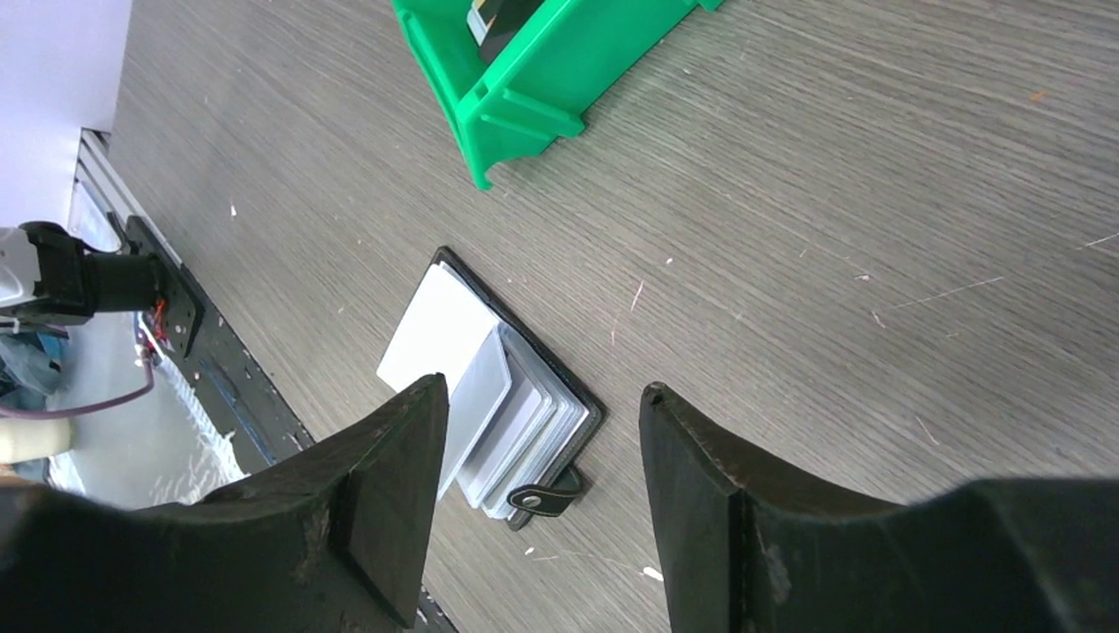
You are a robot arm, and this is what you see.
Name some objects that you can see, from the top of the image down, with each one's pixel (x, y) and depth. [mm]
1. green plastic bin: [537, 91]; 262 mm
2. white notebook: [511, 416]; 319 mm

